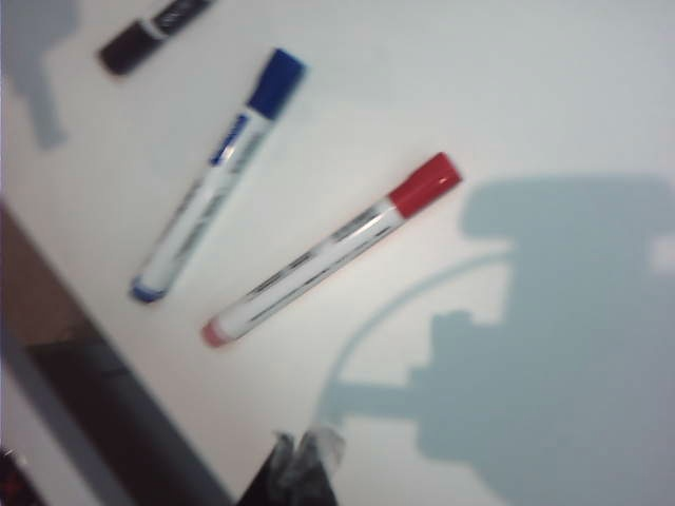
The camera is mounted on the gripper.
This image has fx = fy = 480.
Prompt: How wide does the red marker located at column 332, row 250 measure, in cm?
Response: About 1.6 cm across.

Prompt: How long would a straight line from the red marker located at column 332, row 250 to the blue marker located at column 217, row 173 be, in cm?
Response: About 7.1 cm, straight-line.

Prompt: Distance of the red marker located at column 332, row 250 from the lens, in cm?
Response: About 23.7 cm from the camera.

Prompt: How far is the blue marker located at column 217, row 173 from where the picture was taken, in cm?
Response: About 24.4 cm.

